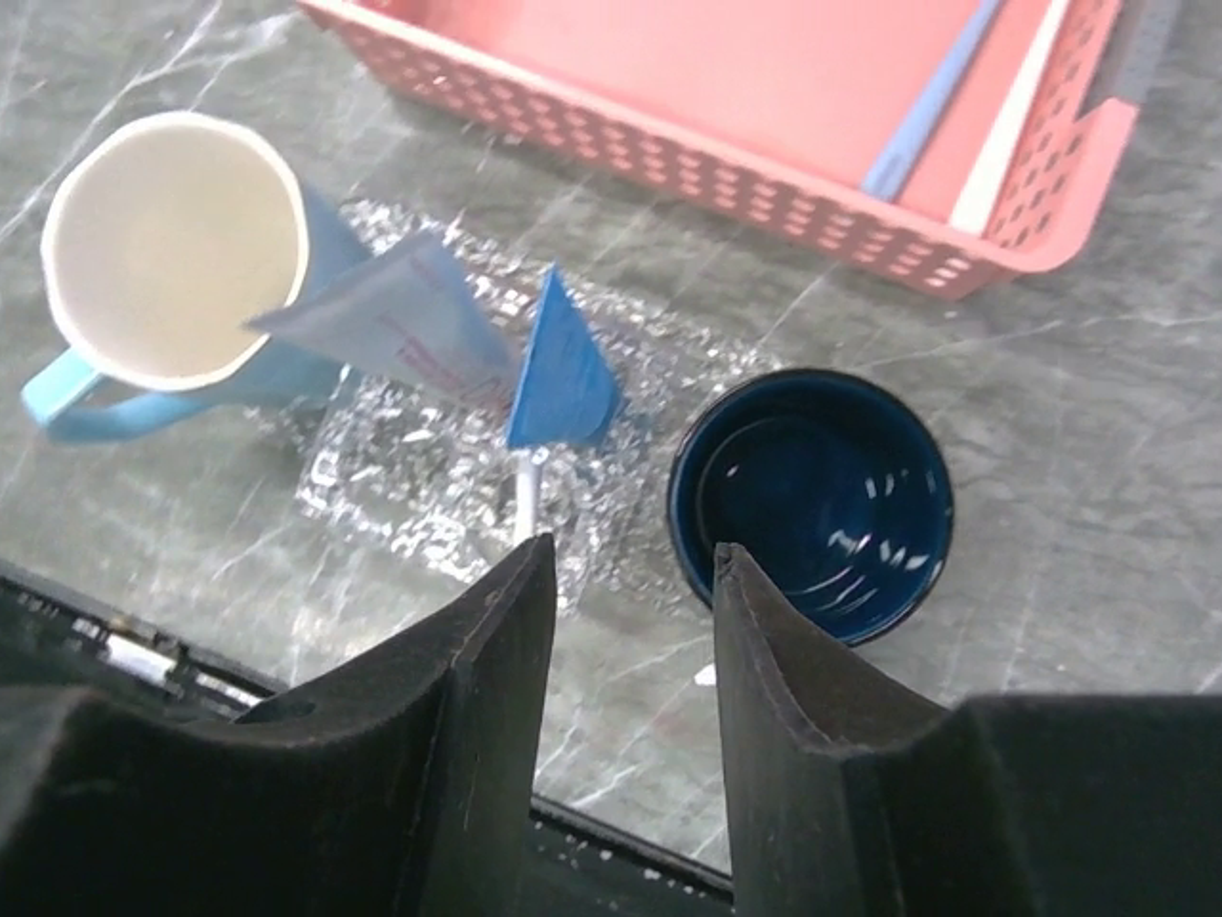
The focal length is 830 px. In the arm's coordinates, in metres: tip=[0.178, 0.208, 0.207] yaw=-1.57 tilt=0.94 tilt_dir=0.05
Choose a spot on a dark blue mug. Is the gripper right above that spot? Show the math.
Dark blue mug: at (806, 469)
Going straight down, the gripper lands at: (672, 540)
Offset right in the picture ≈ 0.049 m
Offset up in the picture ≈ 0.026 m
Picture right, in the arm's axes = (cos(yaw), sin(yaw)) = (cos(-1.57), sin(-1.57)) = (0.001, -1.000)
Picture up, in the arm's axes = (-sin(yaw), cos(yaw)) = (1.000, 0.001)
Move = offset right * picture right + offset up * picture up = 0.049 * (0.001, -1.000) + 0.026 * (1.000, 0.001) = (0.026, -0.049) m
Goal = tip + move = (0.178, 0.208) + (0.026, -0.049) = (0.204, 0.159) m
Distance to move = sqrt(0.026^2 + (-0.049)^2) = 0.055 m
Lined up (within 0.02 m)? 0.055 >= 0.02, so no
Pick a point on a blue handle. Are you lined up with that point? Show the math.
Blue handle: at (121, 421)
Going straight down, the gripper lands at: (672, 540)
Offset right in the picture ≈ -0.187 m
Offset up in the picture ≈ 0.038 m
Picture right, in the arm's axes = (cos(yaw), sin(yaw)) = (cos(-1.57), sin(-1.57)) = (0.001, -1.000)
Picture up, in the arm's axes = (-sin(yaw), cos(yaw)) = (1.000, 0.001)
Move = offset right * picture right + offset up * picture up = -0.187 * (0.001, -1.000) + 0.038 * (1.000, 0.001) = (0.038, 0.187) m
Goal = tip + move = (0.178, 0.208) + (0.038, 0.187) = (0.216, 0.395) m
Distance to move = sqrt(0.038^2 + 0.187^2) = 0.191 m
Lined up (within 0.02 m)? 0.191 >= 0.02, so no
